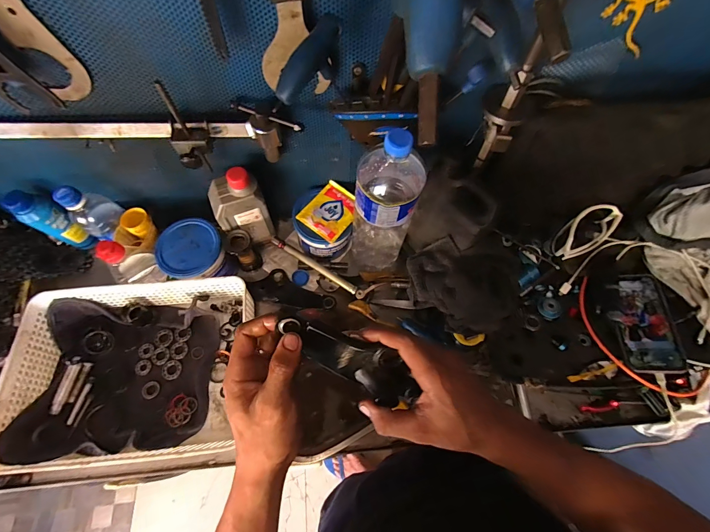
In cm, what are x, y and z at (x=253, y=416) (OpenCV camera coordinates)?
(-8.6, 12.7, 28.0)

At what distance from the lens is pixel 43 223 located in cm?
51.9

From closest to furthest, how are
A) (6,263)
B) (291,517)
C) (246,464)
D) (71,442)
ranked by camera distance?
(246,464) → (71,442) → (6,263) → (291,517)

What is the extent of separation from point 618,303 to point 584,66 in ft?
1.11

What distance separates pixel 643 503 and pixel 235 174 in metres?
0.58

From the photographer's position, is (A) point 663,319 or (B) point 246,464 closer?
(B) point 246,464

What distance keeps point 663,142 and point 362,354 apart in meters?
0.53

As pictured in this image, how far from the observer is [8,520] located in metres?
1.13

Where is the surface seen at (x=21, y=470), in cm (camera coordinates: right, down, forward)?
(-41.8, 25.6, 41.5)

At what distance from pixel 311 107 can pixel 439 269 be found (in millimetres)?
321

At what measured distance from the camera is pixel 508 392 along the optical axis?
1.799 ft

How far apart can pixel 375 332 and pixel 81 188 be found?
1.744 ft

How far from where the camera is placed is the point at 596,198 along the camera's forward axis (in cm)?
57.0

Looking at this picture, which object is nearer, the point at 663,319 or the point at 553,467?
the point at 553,467

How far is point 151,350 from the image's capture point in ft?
1.80

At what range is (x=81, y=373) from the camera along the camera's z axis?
524 millimetres

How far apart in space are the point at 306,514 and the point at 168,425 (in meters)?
0.92

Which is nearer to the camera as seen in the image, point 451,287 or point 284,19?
point 284,19

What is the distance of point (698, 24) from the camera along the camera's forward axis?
14.34 inches

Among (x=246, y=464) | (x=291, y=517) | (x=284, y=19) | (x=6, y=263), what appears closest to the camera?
(x=246, y=464)

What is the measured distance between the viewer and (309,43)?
0.30 m

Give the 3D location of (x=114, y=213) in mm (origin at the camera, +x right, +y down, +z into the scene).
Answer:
(-406, -89, 560)

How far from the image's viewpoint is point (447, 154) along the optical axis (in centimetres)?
48.8
